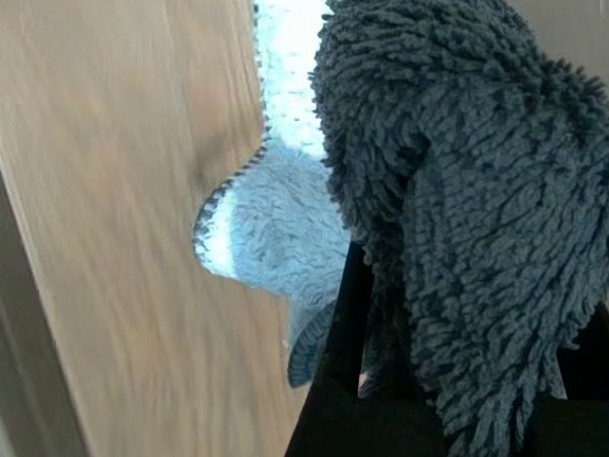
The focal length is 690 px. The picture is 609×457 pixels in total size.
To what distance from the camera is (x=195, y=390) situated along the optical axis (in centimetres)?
49.4

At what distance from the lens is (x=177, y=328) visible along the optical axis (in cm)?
47.7

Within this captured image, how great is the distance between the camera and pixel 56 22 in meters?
0.408

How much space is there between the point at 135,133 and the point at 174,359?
16.0 cm

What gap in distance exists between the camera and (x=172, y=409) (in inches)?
19.94

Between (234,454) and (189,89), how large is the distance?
26.4 cm

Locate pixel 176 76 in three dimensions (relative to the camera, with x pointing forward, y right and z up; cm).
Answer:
(40.3, -7.0, 8.6)

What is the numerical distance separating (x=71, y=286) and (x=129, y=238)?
61 millimetres

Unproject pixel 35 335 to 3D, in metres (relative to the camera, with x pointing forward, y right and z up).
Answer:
(0.487, -0.176, -0.071)

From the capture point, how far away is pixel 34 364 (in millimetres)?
486

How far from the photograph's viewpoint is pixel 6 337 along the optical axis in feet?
1.520

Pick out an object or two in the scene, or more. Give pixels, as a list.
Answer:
- fuzzy dark grey rag [480, 151]

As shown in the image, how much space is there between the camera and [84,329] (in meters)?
0.496

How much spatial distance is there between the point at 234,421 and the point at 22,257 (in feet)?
0.586

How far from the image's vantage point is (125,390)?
0.510m
